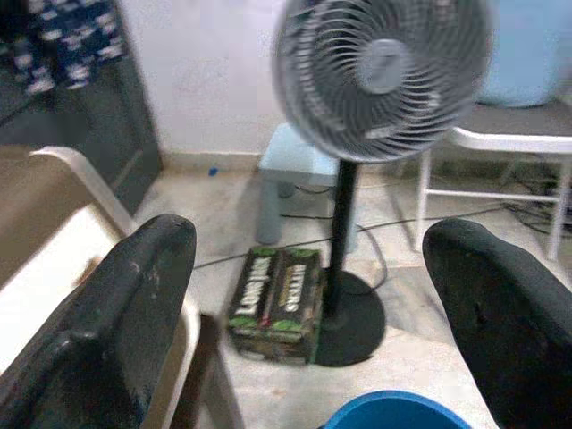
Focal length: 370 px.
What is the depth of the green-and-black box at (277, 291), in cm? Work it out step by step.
True size ≈ 26.0 cm
Opposite edges: (268, 360), (283, 247)
Size in the image = sqrt((283 - 268)^2 + (360 - 247)^2) = 114 px
Distance from the camera = focal length * true size / size in the image = 370 * 26.0 / 114 = 84.4 cm
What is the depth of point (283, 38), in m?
0.419
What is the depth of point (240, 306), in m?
0.792
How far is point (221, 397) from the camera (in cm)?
54.2
